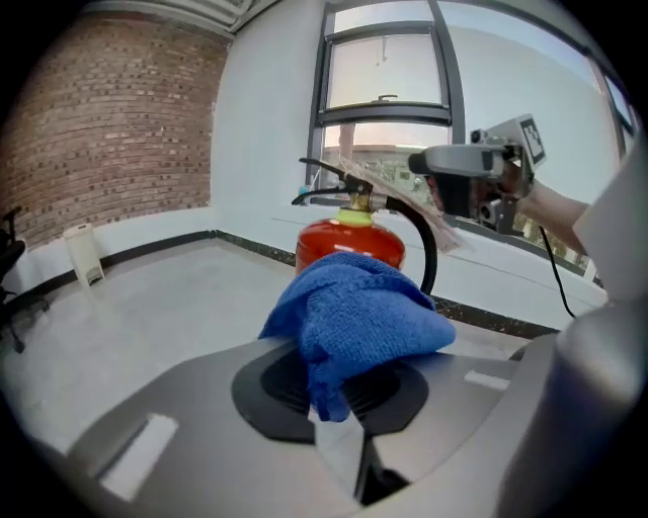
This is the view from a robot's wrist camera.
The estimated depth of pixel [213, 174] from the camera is 50.8 inches.
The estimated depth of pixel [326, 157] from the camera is 41.4 inches.
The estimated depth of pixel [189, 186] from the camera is 46.5 inches.
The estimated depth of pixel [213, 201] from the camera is 54.9 inches.
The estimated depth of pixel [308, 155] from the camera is 38.6 inches.
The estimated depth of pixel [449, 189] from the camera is 6.2 inches.
